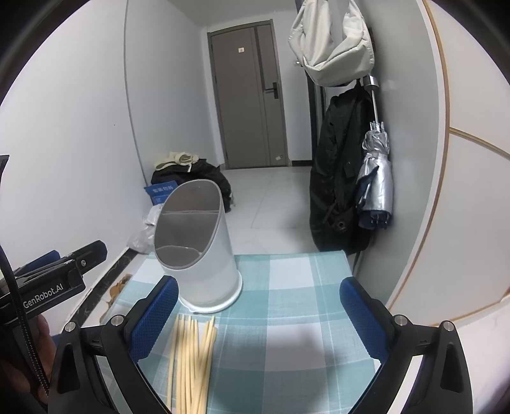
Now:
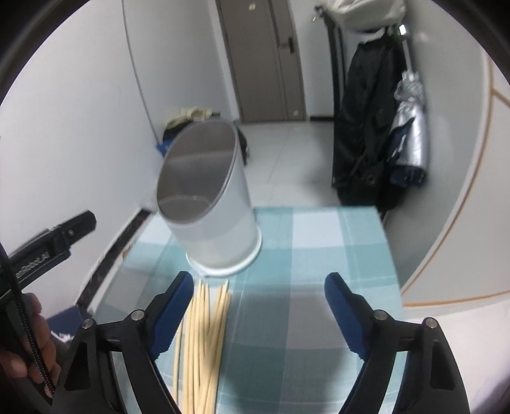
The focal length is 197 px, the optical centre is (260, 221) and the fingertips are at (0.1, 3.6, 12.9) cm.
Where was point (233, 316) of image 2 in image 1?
[218, 346]
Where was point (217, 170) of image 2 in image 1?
[205, 226]
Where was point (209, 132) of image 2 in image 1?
[199, 191]
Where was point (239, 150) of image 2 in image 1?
[223, 208]
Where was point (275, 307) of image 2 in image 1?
[254, 338]
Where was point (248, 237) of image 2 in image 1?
[231, 280]
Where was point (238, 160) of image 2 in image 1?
[222, 217]
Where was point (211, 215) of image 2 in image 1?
[201, 262]
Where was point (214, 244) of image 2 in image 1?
[203, 285]
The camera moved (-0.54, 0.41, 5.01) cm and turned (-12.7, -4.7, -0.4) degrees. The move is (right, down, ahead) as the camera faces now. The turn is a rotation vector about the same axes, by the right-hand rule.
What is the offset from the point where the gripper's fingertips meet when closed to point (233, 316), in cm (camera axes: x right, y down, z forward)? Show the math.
Same point in image 1: (218, 346)
Lens distortion: too large to triangulate
Estimated depth ≈ 21.1 cm
Right of the camera ≈ -3.2 cm
Down from the camera ≈ 11.2 cm
Offset = (right, down, depth) - fingertips = (-3.2, 11.2, 21.1) - (0.1, 3.6, 12.9) = (-3.3, 7.6, 8.2) cm
Between the fingers? no
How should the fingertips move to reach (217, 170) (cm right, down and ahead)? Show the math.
Same point in image 1: (205, 226)
Lens distortion: too large to triangulate
Estimated depth ≈ 21.0 cm
Right of the camera ≈ -4.8 cm
Down from the camera ≈ -5.6 cm
Offset = (right, down, depth) - fingertips = (-4.8, -5.6, 21.0) - (0.1, 3.6, 12.9) = (-4.9, -9.2, 8.1) cm
Between the fingers? no
